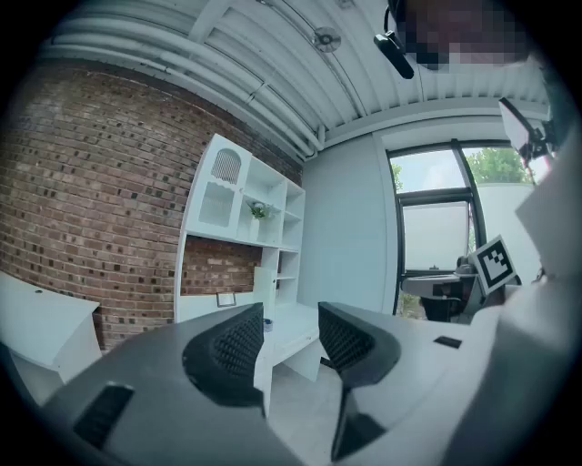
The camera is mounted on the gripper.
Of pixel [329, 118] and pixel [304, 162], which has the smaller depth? pixel [329, 118]
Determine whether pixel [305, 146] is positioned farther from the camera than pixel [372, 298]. yes
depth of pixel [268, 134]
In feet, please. about 5.0 feet
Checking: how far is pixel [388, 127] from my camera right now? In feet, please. about 4.1 feet
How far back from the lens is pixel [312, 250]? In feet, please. about 5.5 feet
